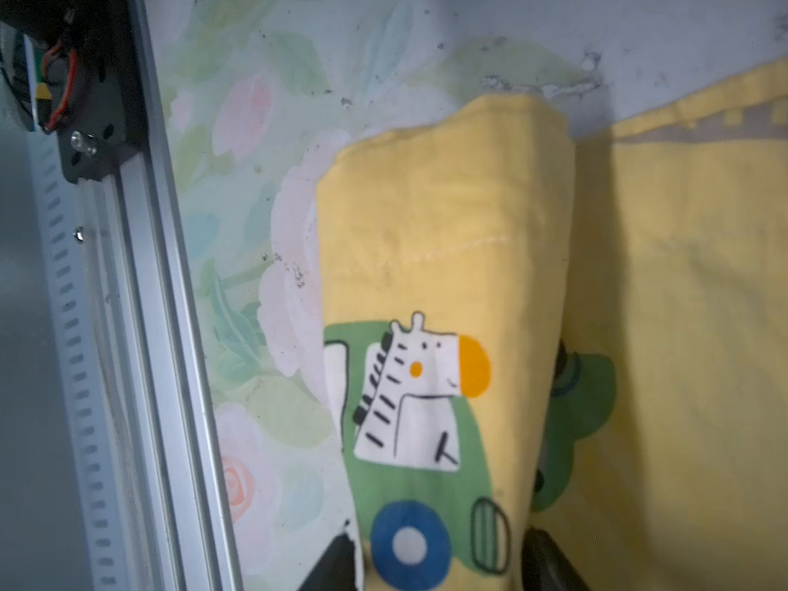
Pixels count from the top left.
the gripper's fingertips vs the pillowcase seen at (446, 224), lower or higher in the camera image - lower
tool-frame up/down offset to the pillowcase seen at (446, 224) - up by 0.07 m
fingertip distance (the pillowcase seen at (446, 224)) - 0.08 m
